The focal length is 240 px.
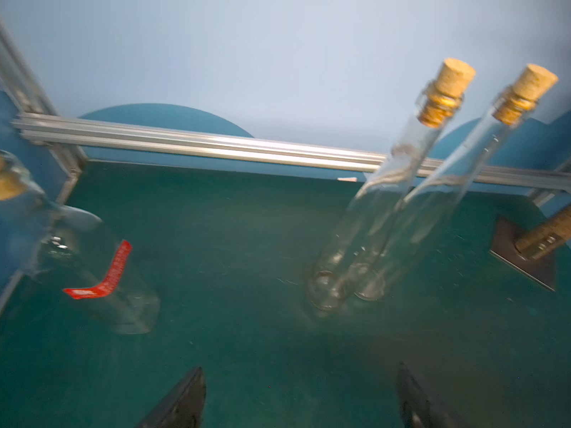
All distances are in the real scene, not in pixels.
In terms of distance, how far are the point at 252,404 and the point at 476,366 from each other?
0.367m

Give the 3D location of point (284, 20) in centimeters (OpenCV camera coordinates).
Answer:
(0.0, -27.3, 38.6)

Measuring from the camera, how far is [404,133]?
0.193 m

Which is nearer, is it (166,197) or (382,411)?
(382,411)

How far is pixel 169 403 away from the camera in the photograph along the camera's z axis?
0.226 feet

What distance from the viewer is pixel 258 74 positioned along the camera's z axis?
0.441m

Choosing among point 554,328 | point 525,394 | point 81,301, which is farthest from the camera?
point 554,328

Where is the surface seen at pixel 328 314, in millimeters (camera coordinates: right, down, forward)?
(72, 157, 381)

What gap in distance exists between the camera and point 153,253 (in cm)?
40.6

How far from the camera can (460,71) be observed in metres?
0.154

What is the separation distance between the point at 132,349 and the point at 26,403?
0.109m

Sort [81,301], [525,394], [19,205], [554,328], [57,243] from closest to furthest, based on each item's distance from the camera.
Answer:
[19,205] < [57,243] < [81,301] < [525,394] < [554,328]

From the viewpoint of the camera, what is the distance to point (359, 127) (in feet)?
1.720

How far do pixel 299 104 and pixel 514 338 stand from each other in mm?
577

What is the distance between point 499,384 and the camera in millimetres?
350

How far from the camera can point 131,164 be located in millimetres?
513

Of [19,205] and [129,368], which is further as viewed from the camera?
[129,368]

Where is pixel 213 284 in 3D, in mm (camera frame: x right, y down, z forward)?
(-114, 108, 387)

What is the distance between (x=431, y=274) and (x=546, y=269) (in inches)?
11.98

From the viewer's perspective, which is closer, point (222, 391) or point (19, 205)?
point (19, 205)

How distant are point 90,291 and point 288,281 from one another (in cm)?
26.1

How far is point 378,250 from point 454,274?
1.072ft

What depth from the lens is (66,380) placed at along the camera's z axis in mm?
294
